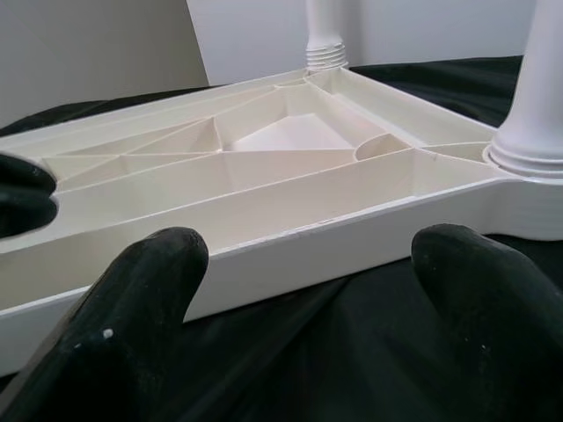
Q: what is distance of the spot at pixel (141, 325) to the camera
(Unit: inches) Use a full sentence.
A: The spot at pixel (141, 325) sits 2.5 inches from the camera.
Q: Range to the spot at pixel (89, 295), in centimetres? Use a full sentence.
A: In this image, the depth of the spot at pixel (89, 295) is roughly 6.4 centimetres.
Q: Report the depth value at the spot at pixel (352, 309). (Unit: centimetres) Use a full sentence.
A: Along the camera's viewing axis, the spot at pixel (352, 309) is 17.2 centimetres out.
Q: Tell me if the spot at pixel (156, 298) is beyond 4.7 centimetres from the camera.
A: yep
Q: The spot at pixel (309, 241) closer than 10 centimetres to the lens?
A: nope
